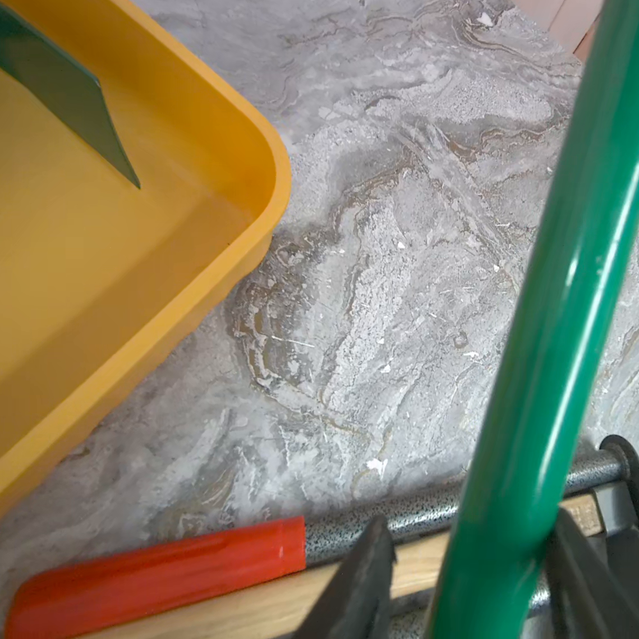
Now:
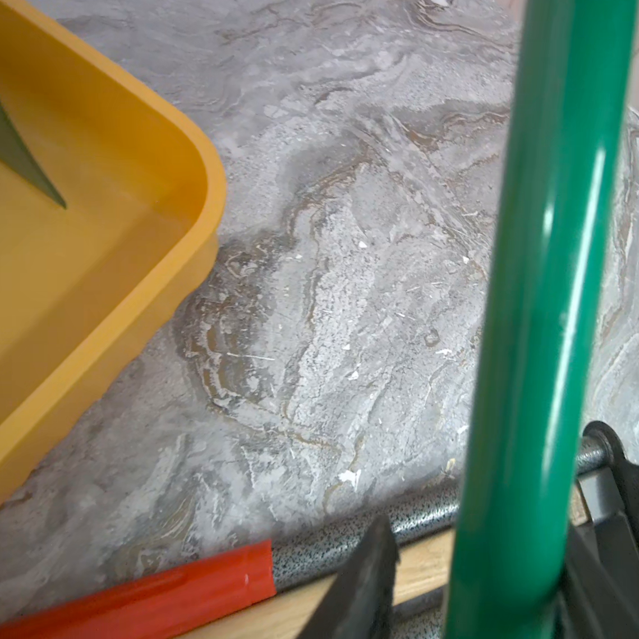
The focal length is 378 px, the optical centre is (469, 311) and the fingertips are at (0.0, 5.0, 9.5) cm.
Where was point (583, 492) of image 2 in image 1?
[598, 502]
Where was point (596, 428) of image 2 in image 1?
[613, 442]
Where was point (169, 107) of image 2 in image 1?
[246, 104]
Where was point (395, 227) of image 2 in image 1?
[432, 231]
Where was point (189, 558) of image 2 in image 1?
[226, 526]
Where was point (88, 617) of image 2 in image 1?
[131, 571]
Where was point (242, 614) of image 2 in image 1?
[275, 583]
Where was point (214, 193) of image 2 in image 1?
[281, 185]
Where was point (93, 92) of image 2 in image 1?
[177, 84]
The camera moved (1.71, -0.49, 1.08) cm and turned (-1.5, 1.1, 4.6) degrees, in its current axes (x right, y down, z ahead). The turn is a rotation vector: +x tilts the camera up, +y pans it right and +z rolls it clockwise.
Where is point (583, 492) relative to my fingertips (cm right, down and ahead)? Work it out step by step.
Same point in image 1: (598, 502)
Lens distortion: small
With the camera's turn undone = (598, 502) rotated by (1.5, -1.1, -4.6) degrees = (603, 478)
Parallax in x = 603 - 583 = 20 px
Pixels from centre = 603 - 469 = 134 px
Depth = (focal length × move right - pixels from centre × move ahead) / parallax = (378 × 1.71 - 134 × 1.08) / 20 = (646.38 - 144.72) / 20 = 501.66 / 20 = 25.1 cm
Right of the camera ≈ 7.6 cm
Down from the camera ≈ 11.2 cm
From the fingertips = (right, down, depth) - fingertips = (7.6, 11.2, 25.1) - (0.0, 5.0, 9.5) = (7.6, 6.2, 15.6) cm
Between the fingers? no
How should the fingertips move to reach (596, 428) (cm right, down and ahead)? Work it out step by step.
Same point in image 1: (613, 442)
Lens distortion: small
With the camera's turn undone = (613, 442) rotated by (1.5, -1.1, -4.6) degrees = (613, 419)
Parallax in x = 613 - 596 = 17 px
Pixels from centre = 613 - 469 = 144 px
Depth = (focal length × move right - pixels from centre × move ahead) / parallax = (378 × 1.71 - 144 × 1.08) / 17 = (646.38 - 155.52) / 17 = 490.86 / 17 = 28.9 cm
Right of the camera ≈ 9.7 cm
Down from the camera ≈ 8.3 cm
From the fingertips = (right, down, depth) - fingertips = (9.7, 8.3, 28.9) - (0.0, 5.0, 9.5) = (9.7, 3.3, 19.4) cm
Between the fingers? no
